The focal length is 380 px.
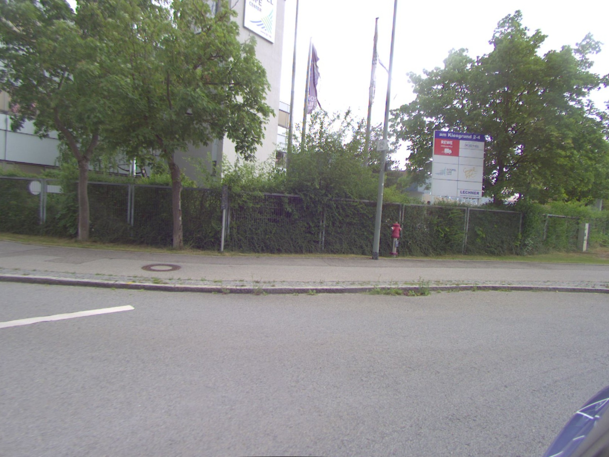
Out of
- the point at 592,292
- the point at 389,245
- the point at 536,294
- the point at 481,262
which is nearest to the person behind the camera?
the point at 536,294

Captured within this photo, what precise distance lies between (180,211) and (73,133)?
394 cm

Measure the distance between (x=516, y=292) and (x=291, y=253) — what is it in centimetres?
549

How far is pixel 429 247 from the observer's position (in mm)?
13237

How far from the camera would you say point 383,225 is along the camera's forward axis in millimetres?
12567

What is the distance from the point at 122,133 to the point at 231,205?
322 centimetres

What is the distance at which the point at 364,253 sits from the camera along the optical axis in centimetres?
1196

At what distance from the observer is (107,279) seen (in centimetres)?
632

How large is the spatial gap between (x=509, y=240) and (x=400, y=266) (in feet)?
25.0

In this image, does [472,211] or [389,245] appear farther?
[472,211]

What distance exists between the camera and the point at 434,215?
44.0ft

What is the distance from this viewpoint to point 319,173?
36.9ft

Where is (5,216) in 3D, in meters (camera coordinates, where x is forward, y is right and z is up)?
(11.35, -9.34, 0.35)

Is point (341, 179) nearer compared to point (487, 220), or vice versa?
point (341, 179)

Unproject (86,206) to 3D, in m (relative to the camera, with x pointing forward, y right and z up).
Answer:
(10.09, -6.01, 0.57)

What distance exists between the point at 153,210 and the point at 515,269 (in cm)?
1021

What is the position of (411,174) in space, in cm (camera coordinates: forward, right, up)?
(1964, 546, 263)

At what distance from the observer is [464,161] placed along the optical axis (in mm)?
14712

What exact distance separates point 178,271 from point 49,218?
21.4 feet

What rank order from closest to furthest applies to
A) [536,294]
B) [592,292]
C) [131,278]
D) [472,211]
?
1. [131,278]
2. [536,294]
3. [592,292]
4. [472,211]

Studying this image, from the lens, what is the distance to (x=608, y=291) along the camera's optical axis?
30.0 ft

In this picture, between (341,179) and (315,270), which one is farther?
(341,179)

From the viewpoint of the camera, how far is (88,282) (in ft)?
20.6
